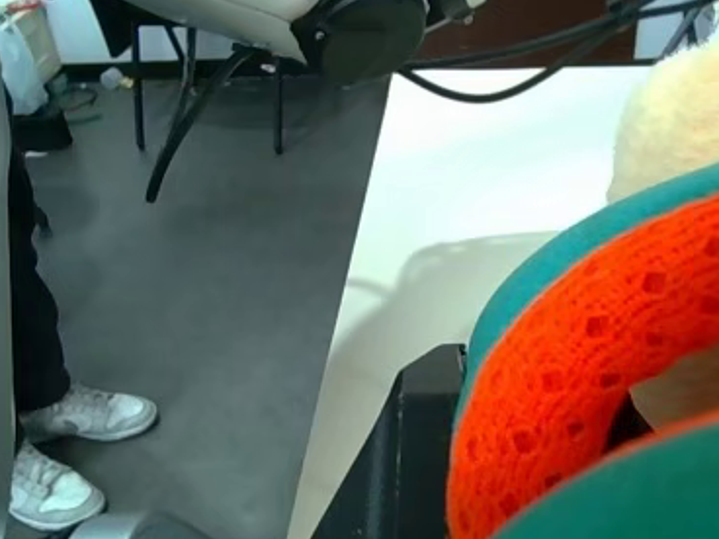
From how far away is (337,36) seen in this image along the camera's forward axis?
0.35 metres

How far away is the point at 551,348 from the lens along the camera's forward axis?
0.06 metres

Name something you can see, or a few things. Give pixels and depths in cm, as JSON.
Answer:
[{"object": "orange straps", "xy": [700, 282], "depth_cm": 5.8}]

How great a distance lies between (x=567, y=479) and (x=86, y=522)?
1.364 ft

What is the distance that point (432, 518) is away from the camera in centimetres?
6.4

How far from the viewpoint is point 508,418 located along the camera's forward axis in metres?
0.06

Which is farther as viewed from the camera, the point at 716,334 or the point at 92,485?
the point at 92,485

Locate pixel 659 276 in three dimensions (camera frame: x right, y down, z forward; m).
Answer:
(0.023, 0.000, 0.058)

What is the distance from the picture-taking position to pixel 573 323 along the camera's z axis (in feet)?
0.20

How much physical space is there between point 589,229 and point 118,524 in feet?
1.35

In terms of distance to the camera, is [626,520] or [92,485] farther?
[92,485]

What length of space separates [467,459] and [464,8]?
344mm

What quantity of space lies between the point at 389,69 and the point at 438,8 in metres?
0.04

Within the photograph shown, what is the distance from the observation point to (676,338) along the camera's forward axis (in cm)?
5.9

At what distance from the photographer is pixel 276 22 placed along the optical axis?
34.6 centimetres

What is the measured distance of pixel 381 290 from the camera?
1.408 feet

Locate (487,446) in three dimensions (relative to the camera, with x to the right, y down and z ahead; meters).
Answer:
(0.010, 0.014, 0.061)
